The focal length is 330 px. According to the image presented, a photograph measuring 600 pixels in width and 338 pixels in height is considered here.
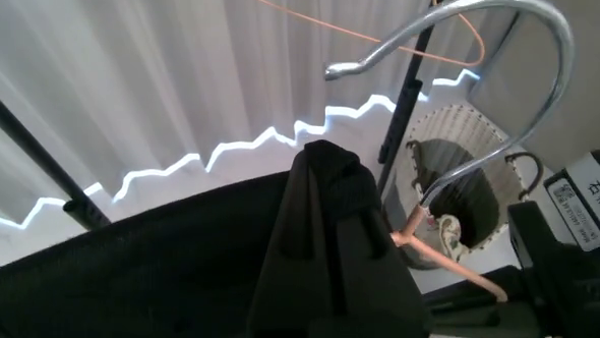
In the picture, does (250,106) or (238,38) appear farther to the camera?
(250,106)

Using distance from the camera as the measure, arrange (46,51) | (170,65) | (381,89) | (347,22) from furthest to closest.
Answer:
(381,89), (347,22), (170,65), (46,51)

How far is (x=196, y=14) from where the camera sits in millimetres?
1059

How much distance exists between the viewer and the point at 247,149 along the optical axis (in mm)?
1569

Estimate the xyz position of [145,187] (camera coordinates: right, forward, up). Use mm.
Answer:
(-676, 1434, -82)

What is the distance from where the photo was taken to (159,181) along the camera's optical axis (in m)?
1.452

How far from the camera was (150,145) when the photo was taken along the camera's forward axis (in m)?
1.394

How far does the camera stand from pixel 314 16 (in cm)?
122.8

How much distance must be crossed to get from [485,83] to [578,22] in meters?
0.450

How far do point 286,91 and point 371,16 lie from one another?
46.1 cm

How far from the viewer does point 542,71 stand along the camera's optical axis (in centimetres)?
143.1

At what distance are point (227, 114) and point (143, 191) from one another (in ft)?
1.625

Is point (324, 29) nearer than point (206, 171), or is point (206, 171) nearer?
point (324, 29)

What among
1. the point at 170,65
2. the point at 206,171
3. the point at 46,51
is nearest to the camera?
the point at 46,51

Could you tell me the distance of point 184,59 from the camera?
3.801ft

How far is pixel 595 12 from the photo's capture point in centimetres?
122.4

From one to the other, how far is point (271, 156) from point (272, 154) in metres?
0.011

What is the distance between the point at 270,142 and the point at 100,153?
72.5 cm

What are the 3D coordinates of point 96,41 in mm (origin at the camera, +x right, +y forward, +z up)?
(-628, 990, 394)

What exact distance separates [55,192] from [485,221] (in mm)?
1640

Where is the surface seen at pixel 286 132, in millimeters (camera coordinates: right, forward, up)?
(-66, 1617, 177)

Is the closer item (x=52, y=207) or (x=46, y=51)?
(x=46, y=51)

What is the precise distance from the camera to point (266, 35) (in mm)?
1213
